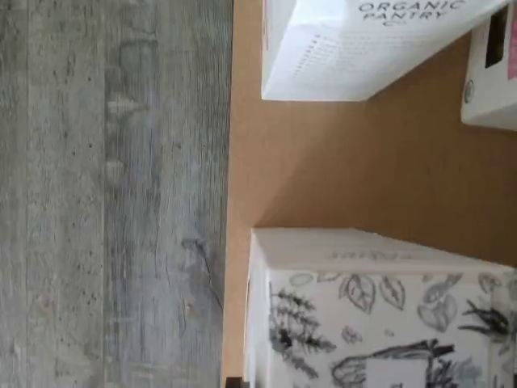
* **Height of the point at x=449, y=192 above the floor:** 81 mm
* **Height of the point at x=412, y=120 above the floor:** 80 mm
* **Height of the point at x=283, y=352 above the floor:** 253 mm
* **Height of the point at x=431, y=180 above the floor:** 80 mm
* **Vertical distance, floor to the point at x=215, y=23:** 0 mm
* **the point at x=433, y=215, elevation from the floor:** 80 mm
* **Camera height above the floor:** 375 mm
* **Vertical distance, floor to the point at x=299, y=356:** 254 mm
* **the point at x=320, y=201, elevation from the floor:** 74 mm
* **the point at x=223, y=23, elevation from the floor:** 0 mm
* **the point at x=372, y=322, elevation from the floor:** 255 mm
